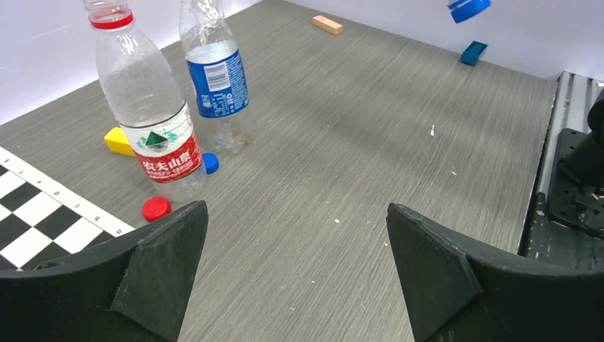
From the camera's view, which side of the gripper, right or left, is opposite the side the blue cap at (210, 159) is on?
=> Right
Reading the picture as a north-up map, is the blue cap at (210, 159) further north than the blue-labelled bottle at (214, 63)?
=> No
